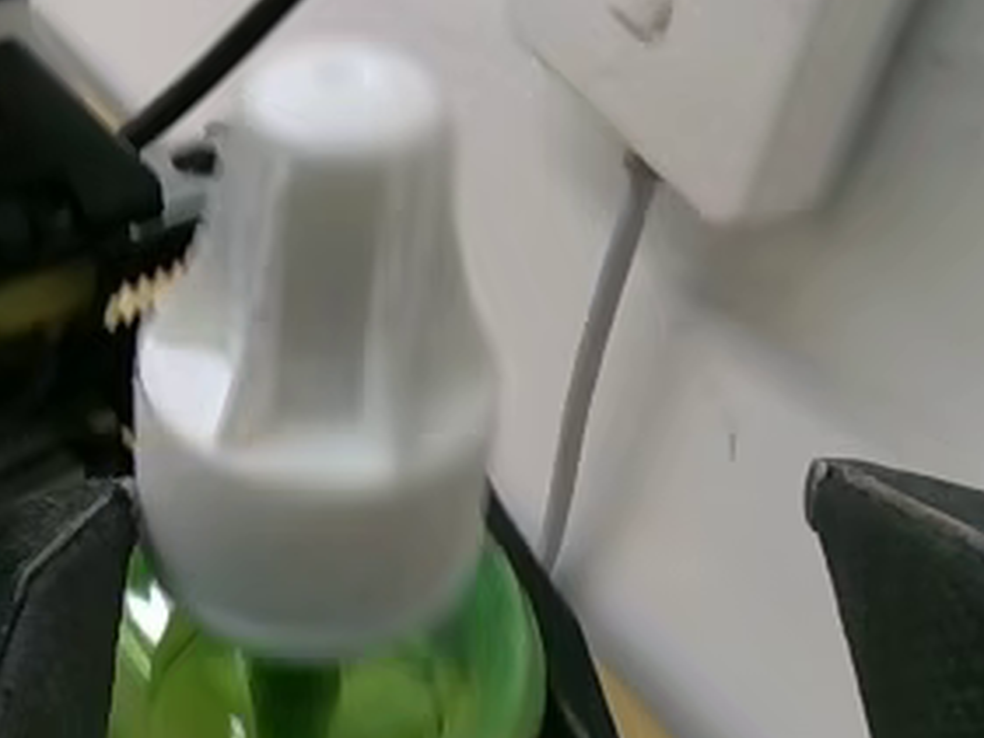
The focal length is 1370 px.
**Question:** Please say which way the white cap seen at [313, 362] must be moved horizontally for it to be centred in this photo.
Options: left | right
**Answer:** right

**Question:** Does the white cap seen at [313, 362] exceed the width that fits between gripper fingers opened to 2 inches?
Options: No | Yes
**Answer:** No

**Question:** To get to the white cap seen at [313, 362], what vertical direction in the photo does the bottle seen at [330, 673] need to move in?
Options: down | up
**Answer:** up

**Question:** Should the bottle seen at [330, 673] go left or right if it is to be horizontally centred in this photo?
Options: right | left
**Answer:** right

